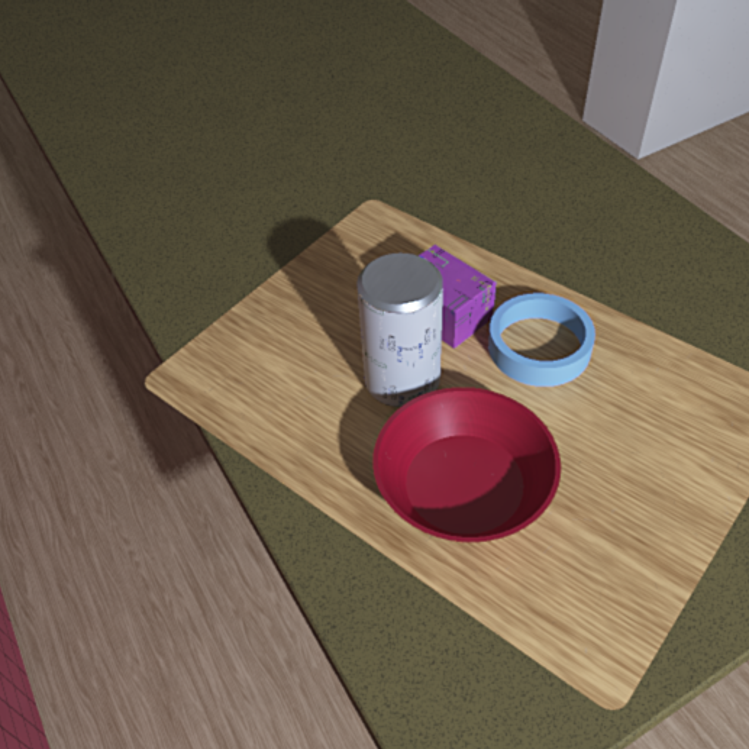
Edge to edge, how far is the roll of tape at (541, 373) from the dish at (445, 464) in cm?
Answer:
5.2 centimetres
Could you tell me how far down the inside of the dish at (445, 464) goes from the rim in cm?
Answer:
3.2 centimetres
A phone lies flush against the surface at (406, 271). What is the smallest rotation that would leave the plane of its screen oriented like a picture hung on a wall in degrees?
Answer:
90°
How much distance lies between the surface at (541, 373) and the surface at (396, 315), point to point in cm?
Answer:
15.8 centimetres
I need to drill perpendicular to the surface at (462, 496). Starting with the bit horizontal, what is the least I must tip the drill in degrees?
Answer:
90°
